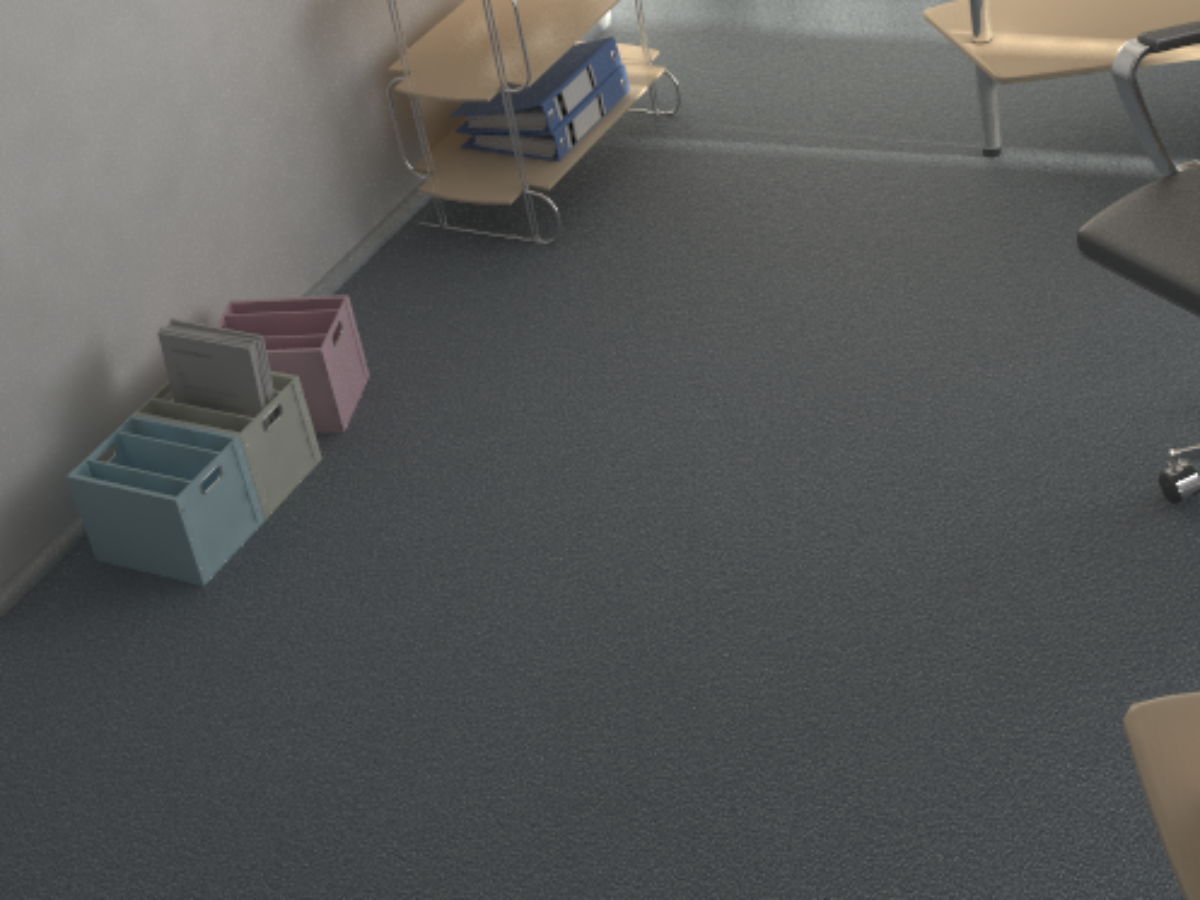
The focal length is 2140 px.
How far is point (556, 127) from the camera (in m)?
4.761
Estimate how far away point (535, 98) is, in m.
4.725
